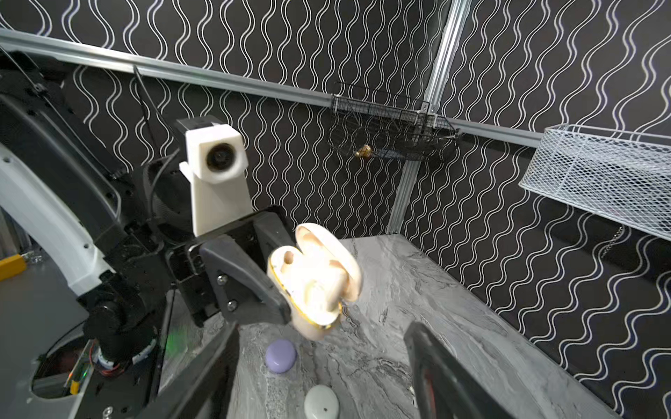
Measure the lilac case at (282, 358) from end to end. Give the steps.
True size ≈ 4.9 cm
Opposite edges: (269, 345), (291, 367)
Apparent size = √((291 - 269)² + (367 - 345)²) = 31 px
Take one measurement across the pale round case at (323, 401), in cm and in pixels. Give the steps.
True size ≈ 4.9 cm
Opposite edges: (304, 401), (338, 401)
Apparent size = 338 - 304 = 34 px
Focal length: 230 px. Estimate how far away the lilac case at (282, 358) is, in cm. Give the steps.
Distance from the camera = focal length · true size / apparent size = 230 · 4.9 / 31 = 36.4 cm
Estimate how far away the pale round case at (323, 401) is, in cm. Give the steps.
Distance from the camera = focal length · true size / apparent size = 230 · 4.9 / 34 = 33.1 cm
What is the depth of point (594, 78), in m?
0.464
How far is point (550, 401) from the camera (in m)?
0.408
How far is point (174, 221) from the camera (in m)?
0.234
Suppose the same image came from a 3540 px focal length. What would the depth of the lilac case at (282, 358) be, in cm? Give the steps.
Distance from the camera = focal length · true size / apparent size = 3540 · 4.9 / 31 = 559.5 cm
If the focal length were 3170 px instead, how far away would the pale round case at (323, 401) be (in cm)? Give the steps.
Distance from the camera = focal length · true size / apparent size = 3170 · 4.9 / 34 = 456.9 cm
